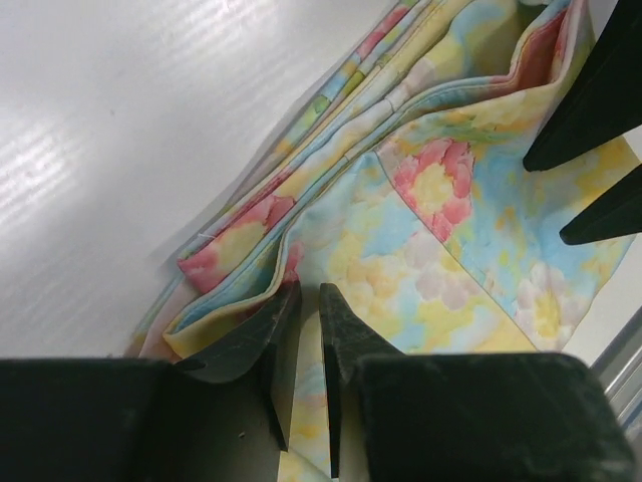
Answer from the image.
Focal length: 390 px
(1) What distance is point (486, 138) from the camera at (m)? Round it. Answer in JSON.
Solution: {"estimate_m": 0.17}
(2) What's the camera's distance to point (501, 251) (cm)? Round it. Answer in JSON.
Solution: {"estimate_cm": 19}
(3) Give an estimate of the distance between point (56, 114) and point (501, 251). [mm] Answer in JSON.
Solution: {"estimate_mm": 183}
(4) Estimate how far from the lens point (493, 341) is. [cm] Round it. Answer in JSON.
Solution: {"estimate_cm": 20}
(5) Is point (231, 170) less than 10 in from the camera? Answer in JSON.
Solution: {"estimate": true}
